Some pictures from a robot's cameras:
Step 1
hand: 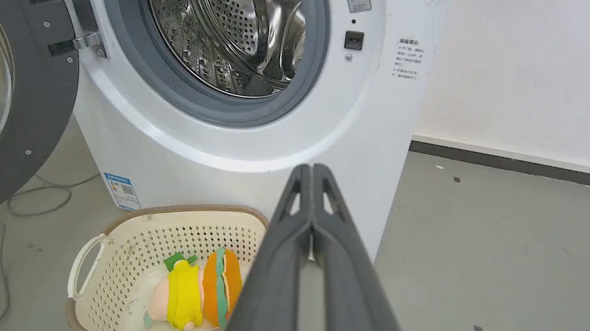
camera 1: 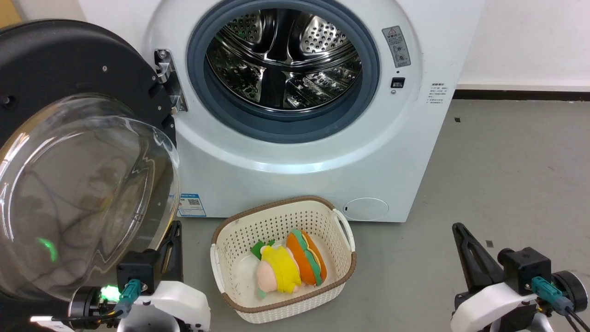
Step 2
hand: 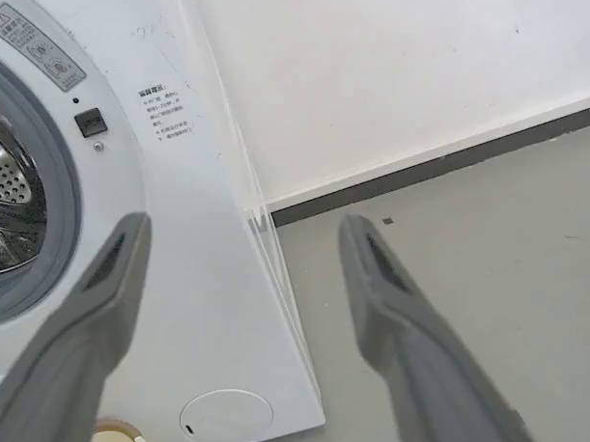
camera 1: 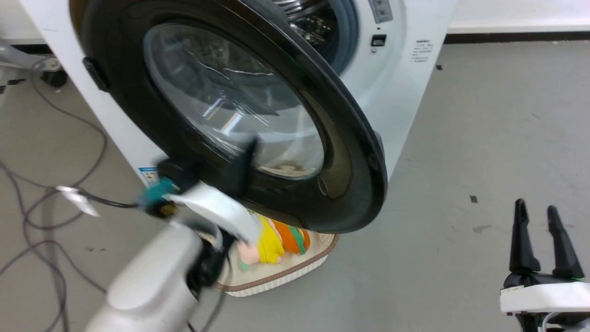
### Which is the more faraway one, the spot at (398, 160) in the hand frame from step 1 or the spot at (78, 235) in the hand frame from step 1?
The spot at (78, 235) in the hand frame from step 1.

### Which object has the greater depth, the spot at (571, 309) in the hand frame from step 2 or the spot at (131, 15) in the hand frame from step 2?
The spot at (571, 309) in the hand frame from step 2.

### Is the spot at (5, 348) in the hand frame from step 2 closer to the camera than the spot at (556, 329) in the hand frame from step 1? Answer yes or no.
Yes.

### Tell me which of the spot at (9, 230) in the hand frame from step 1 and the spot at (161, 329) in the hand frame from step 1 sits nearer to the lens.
The spot at (161, 329) in the hand frame from step 1.

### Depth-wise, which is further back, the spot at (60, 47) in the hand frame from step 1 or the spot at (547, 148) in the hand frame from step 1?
The spot at (547, 148) in the hand frame from step 1.

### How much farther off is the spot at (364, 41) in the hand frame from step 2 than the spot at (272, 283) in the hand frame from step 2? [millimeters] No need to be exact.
400 millimetres.

